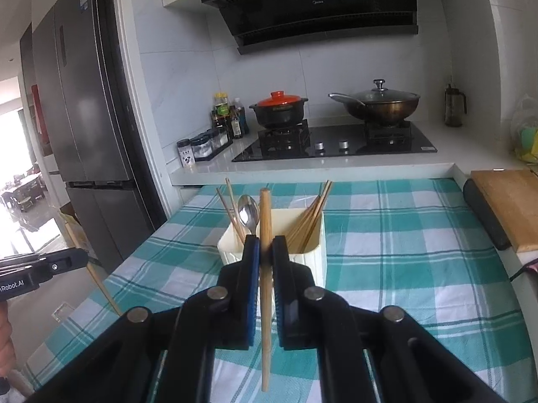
If the camera rolled a half turn around its lens axis, which side of the image would the stove at column 367, row 134 be on, right or left? left
Facing the same way as the lens, would the stove at column 367, row 134 be off to your right or left? right
